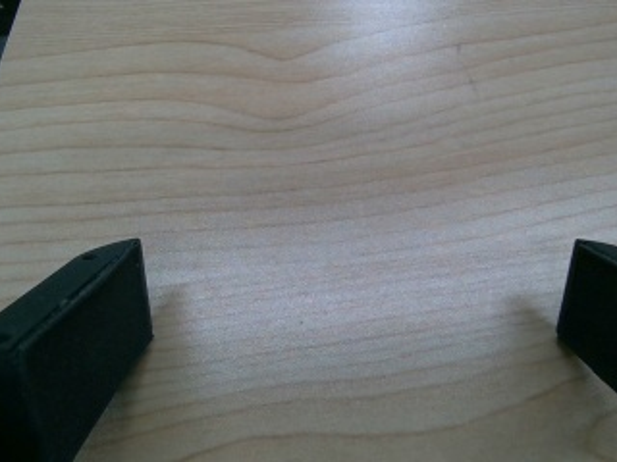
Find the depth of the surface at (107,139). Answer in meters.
Close to 0.121 m.

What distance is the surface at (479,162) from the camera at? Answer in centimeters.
Roughly 11.5 cm.

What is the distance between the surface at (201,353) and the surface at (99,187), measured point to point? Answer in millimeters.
Roughly 55 mm.

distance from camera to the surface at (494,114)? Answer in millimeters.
Roughly 123 mm.

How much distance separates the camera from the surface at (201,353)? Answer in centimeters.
Roughly 9.4 cm from the viewpoint.

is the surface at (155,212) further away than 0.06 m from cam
yep

